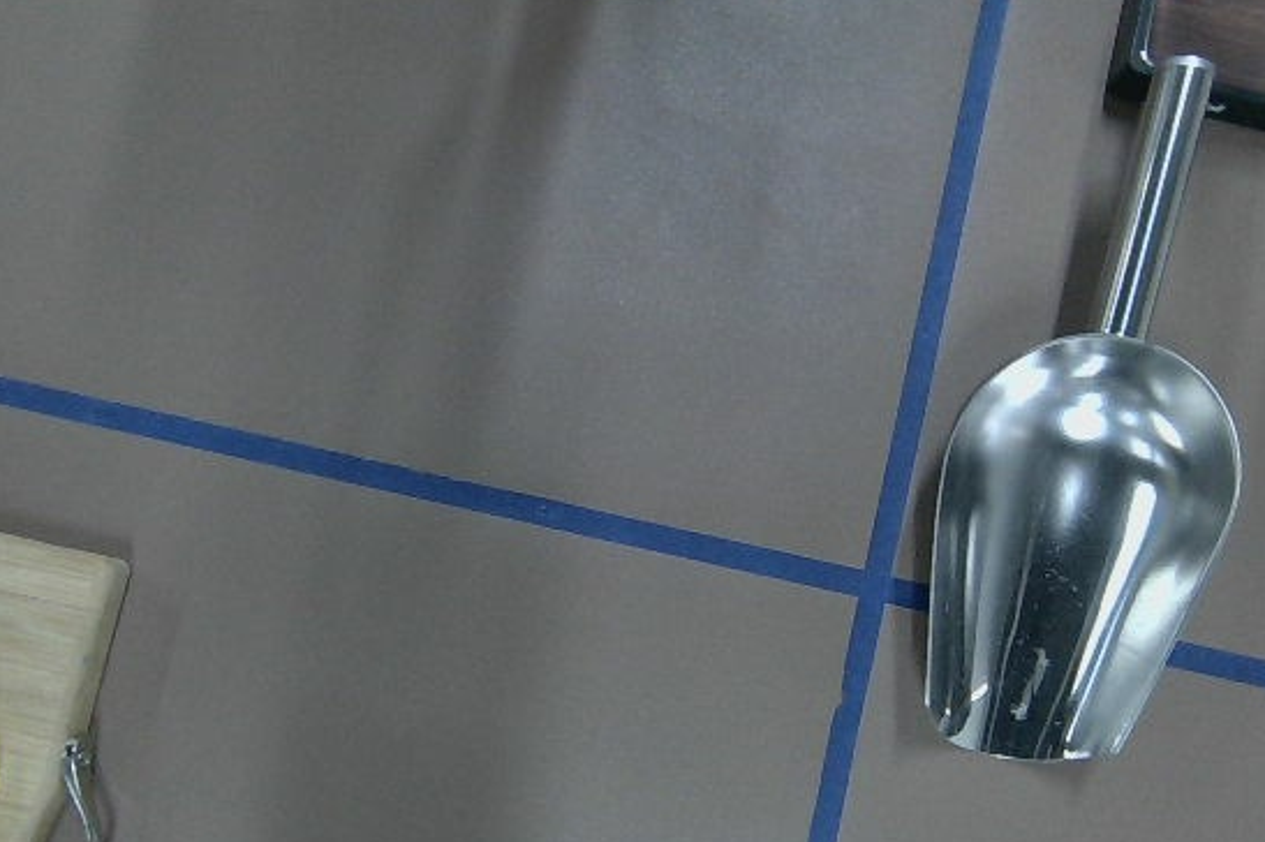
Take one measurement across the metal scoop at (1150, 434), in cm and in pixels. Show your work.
True size ~ 8.2 cm
Edges: (1008, 368), (1239, 476)
Size in pixels = sqrt((1239 - 1008)**2 + (476 - 368)**2) = 255 px
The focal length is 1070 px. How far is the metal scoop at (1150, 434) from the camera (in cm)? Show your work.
Depth = focal length * true size / size in pixels = 1070 * 8.2 / 255 = 34.4 cm
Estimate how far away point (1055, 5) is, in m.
0.407
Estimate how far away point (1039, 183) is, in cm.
40.1
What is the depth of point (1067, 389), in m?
0.348
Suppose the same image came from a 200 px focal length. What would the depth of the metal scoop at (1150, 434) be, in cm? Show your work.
Depth = focal length * true size / size in pixels = 200 * 8.2 / 255 = 6.4 cm
